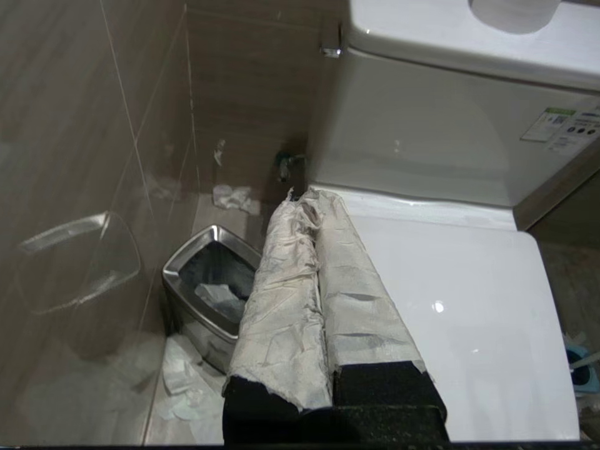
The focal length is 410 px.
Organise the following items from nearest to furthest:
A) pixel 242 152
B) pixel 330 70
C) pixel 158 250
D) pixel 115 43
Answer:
1. pixel 115 43
2. pixel 330 70
3. pixel 158 250
4. pixel 242 152

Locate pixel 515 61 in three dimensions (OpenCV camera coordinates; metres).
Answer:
(0.282, -0.215, 0.547)

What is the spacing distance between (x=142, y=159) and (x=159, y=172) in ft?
0.431

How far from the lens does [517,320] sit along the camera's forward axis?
65.2cm

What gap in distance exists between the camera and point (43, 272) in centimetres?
34.0

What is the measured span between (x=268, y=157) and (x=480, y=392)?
30.45 inches

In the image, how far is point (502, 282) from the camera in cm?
68.5

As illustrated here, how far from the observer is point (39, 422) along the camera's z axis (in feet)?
1.200

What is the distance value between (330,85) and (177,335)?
706 mm

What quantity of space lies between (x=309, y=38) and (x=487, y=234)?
52.1cm

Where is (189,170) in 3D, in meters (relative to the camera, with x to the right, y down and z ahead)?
(-0.301, -0.147, 1.075)

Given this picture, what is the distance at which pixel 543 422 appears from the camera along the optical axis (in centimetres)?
57.3

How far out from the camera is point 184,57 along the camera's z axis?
82.6 cm

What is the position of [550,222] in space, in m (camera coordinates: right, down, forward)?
(0.670, -0.007, 1.122)

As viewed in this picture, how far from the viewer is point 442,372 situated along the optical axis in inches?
23.34

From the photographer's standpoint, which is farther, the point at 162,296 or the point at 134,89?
the point at 162,296

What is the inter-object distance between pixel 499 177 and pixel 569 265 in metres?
0.504

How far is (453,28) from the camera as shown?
21.85 inches

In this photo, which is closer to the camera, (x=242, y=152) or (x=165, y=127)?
(x=165, y=127)

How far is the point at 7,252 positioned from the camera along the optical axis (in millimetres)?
284

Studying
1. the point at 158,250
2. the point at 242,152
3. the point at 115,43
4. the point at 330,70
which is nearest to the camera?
the point at 115,43

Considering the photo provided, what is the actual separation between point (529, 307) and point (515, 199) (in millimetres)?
228
